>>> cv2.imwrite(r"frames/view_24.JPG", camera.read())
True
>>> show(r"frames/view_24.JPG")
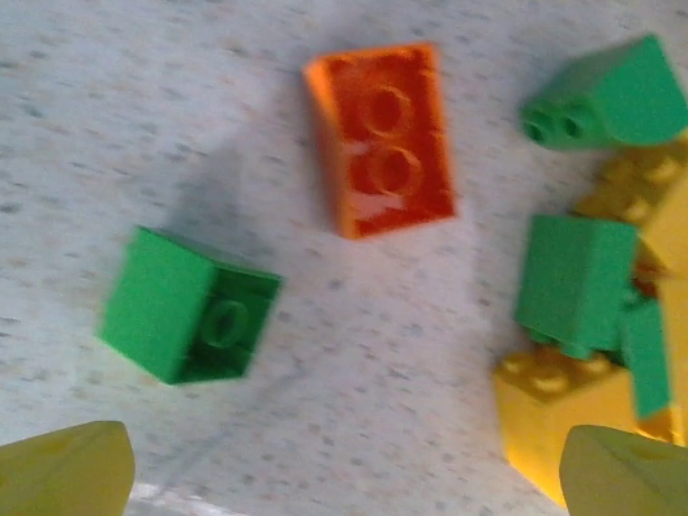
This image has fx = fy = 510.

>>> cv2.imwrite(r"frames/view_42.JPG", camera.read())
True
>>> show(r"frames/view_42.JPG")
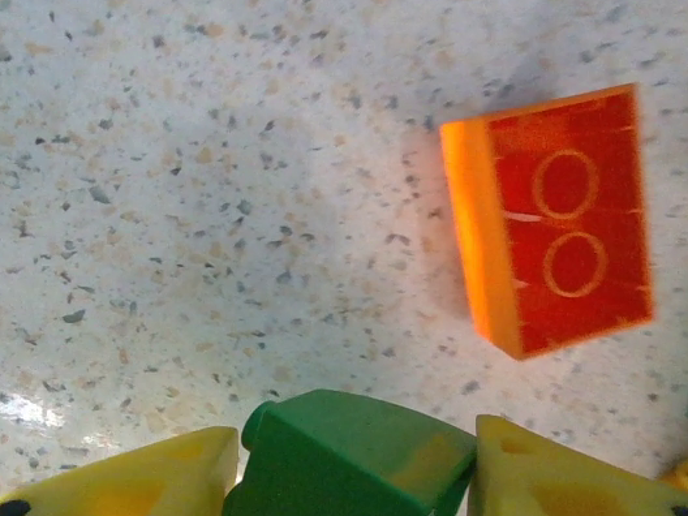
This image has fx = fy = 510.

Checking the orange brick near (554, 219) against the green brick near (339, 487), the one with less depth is the green brick.
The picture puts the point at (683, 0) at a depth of 11.8 cm.
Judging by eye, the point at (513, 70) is 11.3 cm from the camera.
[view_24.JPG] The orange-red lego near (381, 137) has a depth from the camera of 13.6 cm.
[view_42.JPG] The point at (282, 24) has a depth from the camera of 10.2 cm.
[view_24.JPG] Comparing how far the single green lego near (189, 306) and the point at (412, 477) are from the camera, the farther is the point at (412, 477).
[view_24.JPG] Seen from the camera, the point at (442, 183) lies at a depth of 14.1 cm.
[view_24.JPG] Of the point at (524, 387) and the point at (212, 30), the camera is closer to the point at (212, 30).
